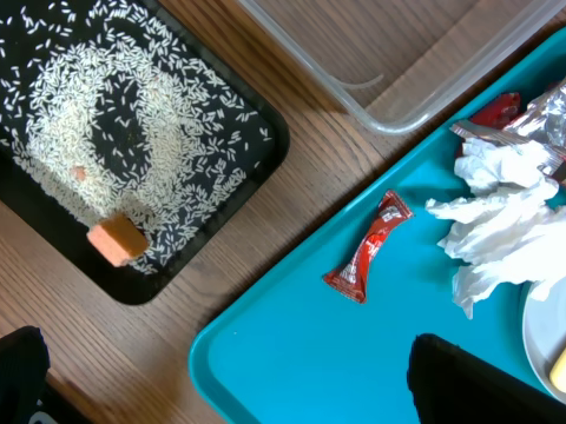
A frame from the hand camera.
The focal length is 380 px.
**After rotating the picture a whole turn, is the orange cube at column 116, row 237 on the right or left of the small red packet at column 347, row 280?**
left

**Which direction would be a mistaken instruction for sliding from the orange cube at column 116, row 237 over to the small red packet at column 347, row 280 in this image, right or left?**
left

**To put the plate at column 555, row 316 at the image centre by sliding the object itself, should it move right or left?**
left

